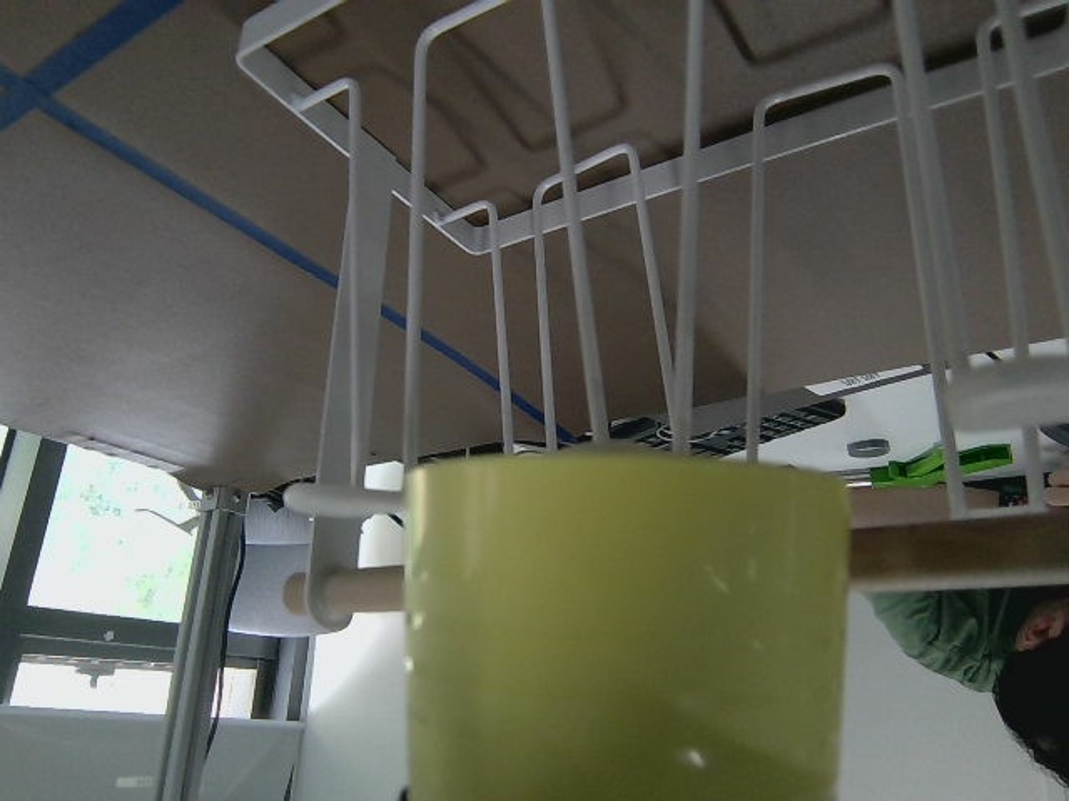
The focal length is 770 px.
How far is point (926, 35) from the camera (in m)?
0.242
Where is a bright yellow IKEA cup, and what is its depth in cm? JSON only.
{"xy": [628, 616], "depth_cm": 10.5}
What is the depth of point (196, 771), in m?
0.671
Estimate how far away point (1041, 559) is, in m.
0.140
